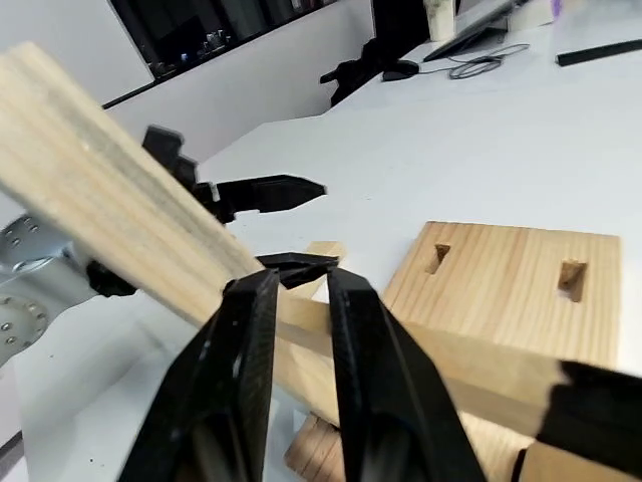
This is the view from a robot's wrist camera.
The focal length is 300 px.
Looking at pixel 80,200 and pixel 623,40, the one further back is pixel 623,40.
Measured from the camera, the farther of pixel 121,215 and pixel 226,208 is pixel 226,208.
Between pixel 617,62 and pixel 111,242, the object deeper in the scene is pixel 617,62.
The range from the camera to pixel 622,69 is 16.8 inches.
